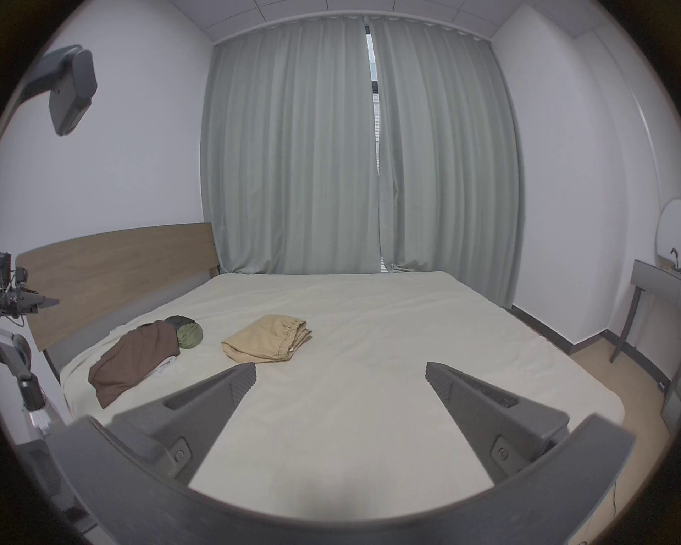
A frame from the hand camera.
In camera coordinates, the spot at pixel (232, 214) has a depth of 139 cm.
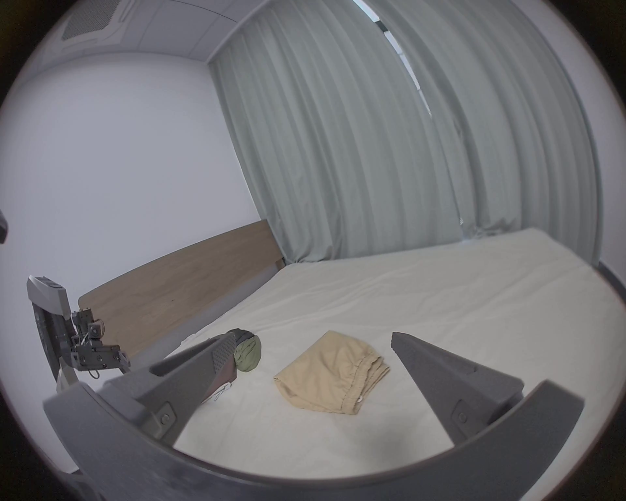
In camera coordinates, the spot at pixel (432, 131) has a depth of 70 cm.
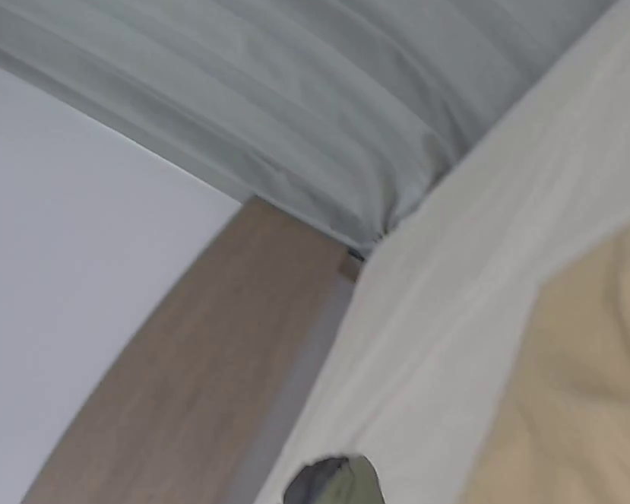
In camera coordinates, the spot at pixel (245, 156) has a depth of 136 cm.
